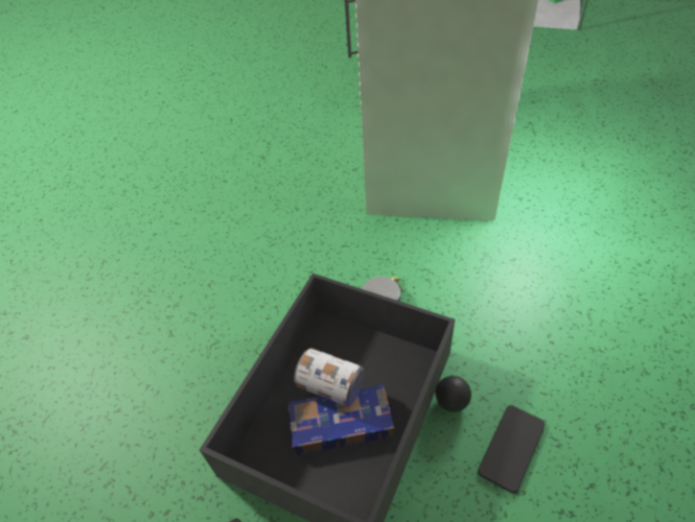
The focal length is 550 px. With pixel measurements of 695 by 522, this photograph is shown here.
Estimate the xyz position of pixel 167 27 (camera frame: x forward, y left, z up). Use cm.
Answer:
(213.6, 69.2, 89.7)

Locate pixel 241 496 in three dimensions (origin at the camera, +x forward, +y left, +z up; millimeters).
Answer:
(951, 184, -406)

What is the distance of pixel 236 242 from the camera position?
4.446ft

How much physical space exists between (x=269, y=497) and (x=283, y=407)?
180 millimetres

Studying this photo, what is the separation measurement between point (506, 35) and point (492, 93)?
0.119m

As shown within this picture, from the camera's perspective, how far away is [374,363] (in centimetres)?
110.4

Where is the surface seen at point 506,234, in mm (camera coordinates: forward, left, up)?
(1317, -381, 63)

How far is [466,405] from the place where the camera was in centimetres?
99.5

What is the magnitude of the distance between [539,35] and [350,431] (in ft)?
5.246

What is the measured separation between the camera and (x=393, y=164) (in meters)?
1.261

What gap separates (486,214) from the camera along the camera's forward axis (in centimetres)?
133.7

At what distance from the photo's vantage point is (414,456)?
97.8 cm

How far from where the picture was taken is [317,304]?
1173mm

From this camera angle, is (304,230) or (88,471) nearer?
(88,471)

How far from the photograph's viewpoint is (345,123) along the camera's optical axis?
5.427 ft

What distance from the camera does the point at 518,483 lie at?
928 mm

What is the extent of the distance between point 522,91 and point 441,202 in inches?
24.69

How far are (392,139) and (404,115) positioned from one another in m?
0.067

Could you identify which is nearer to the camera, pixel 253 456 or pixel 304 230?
pixel 253 456

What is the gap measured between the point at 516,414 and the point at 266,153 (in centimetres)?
98.4
